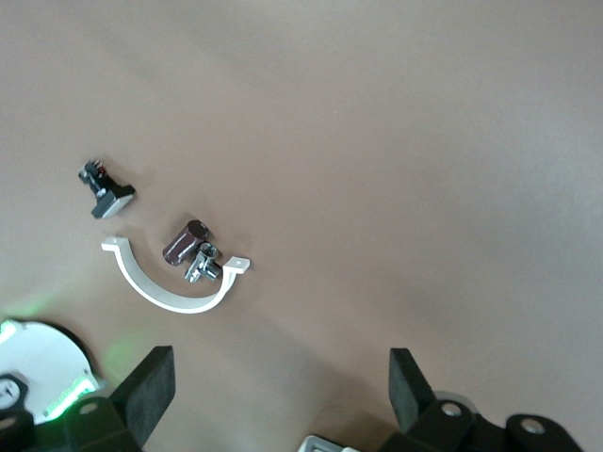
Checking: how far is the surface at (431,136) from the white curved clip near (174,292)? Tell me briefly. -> 0.39 m
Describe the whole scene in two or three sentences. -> A few small parts lie on a plain beige-grey surface: a white curved piece, a dark brown cylinder, a shiny metal fitting and a black piece with a pale face. Black gripper fingers reach in from the bottom edge. At the lower left is a white rounded device with glowing green lights, and part of a pale object shows at the bottom edge.
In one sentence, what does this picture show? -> It shows a robot gripper's black fingers at the bottom of the view, with a few small parts scattered on a plain beige-grey surface and a white device with green lights at the lower left.
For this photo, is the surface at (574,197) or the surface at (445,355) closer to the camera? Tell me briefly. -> Going with the surface at (574,197).
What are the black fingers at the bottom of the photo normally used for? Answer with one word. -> Gripping
